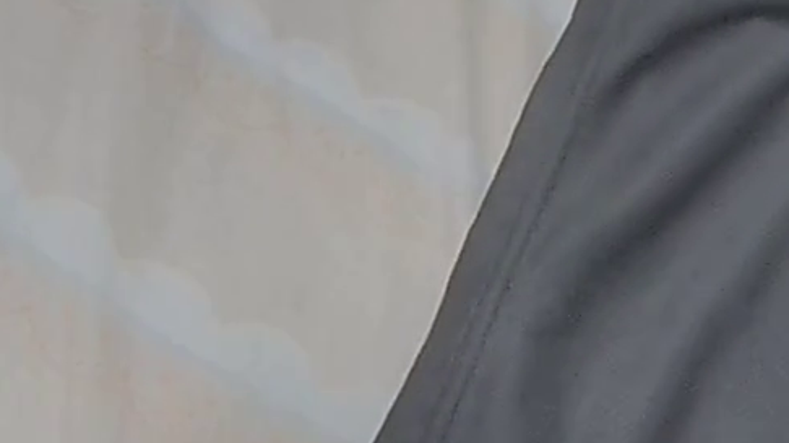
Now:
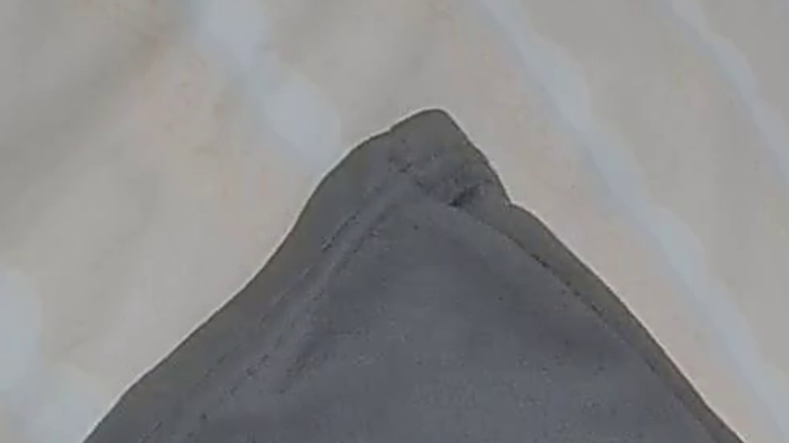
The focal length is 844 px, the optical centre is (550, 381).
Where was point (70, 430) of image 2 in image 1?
[566, 9]
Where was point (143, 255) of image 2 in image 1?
out of view
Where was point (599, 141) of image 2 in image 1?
out of view
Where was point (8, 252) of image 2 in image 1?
out of view
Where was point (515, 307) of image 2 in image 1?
out of view
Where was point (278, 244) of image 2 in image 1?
out of view
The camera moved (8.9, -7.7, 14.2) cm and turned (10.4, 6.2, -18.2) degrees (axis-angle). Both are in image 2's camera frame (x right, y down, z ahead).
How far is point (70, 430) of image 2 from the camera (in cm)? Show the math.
In image 1: (566, 9)
Lens distortion: too large to triangulate
Depth by eye ≈ 13.4 cm
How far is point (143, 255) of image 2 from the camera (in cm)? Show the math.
In image 1: out of view, so can't triangulate
Depth by eye ≈ 14.9 cm
